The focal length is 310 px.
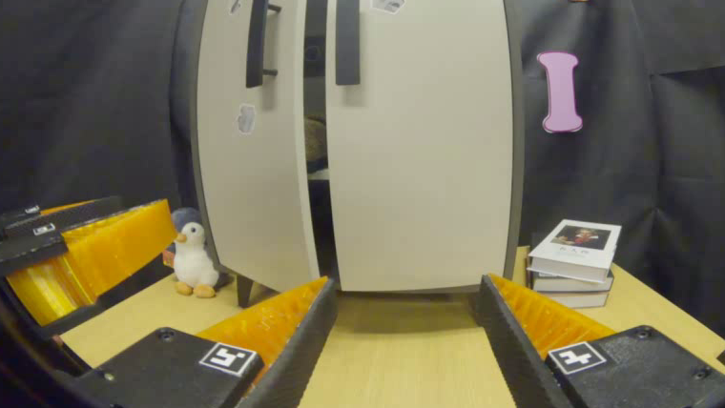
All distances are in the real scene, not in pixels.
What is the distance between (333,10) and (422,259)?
41.3 cm

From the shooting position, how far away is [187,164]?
0.779 m

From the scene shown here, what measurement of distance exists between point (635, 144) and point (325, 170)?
1.088m

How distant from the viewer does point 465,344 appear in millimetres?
433

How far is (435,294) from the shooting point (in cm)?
58.7

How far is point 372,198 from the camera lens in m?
0.409

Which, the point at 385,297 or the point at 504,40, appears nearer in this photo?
the point at 504,40

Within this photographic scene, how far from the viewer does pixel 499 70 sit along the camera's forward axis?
13.88 inches

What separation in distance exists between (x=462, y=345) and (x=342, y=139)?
1.331ft

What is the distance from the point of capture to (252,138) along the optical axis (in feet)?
1.180

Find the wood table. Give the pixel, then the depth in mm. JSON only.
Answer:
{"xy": [400, 390], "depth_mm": 354}

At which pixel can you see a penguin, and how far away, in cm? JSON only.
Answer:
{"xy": [196, 258], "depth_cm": 58.2}

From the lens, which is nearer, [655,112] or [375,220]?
[375,220]

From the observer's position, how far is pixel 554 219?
3.006ft

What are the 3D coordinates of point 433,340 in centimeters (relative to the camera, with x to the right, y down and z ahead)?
(10.8, 26.4, 45.5)

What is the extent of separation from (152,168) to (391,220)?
2.431 ft

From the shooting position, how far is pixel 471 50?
34.4cm

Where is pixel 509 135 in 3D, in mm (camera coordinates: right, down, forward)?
(206, -104, 382)

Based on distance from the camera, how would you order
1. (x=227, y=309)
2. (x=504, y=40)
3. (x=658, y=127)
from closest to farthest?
(x=504, y=40) < (x=227, y=309) < (x=658, y=127)
